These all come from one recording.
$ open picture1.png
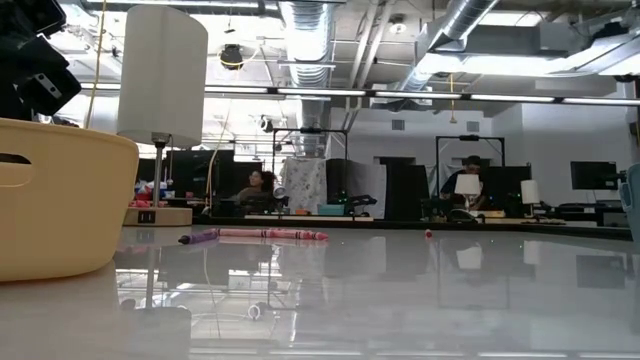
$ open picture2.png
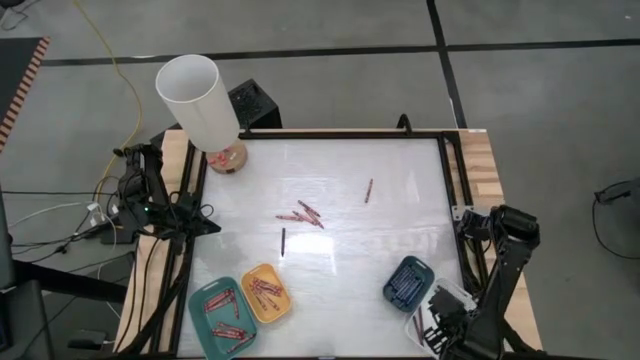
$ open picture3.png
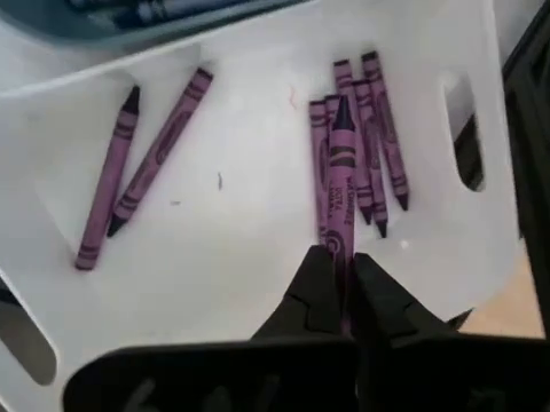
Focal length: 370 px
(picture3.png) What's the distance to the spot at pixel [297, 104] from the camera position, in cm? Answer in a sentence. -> It's about 19.1 centimeters away.
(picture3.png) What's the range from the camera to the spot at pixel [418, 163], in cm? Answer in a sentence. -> I'd say 19.6 centimeters.
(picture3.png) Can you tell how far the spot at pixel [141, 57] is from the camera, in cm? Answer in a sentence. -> The camera is 16.5 centimeters from the spot at pixel [141, 57].
